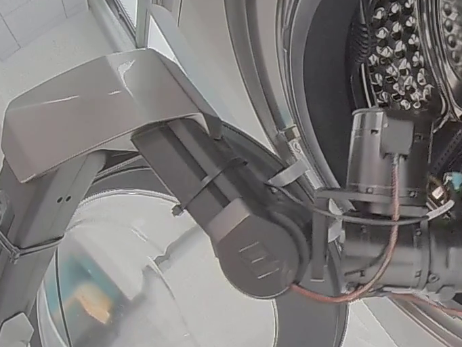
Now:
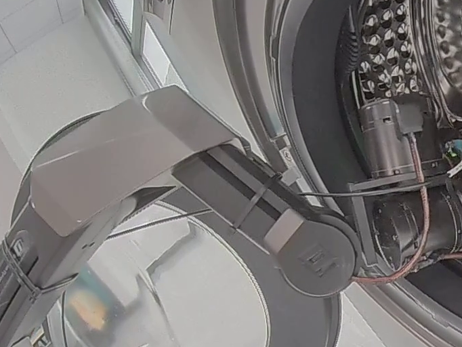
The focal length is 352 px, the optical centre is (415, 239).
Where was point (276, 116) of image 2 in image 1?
[286, 108]
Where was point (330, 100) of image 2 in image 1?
[340, 93]
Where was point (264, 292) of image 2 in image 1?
hidden
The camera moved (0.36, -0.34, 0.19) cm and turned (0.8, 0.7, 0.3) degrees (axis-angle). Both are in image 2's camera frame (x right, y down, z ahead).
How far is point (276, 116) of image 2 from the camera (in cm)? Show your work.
Same point in image 1: (286, 108)
Lens distortion: too large to triangulate
Depth: about 29.5 cm
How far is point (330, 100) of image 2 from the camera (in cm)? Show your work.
Same point in image 1: (340, 93)
Lens distortion: too large to triangulate
Depth: about 27.8 cm
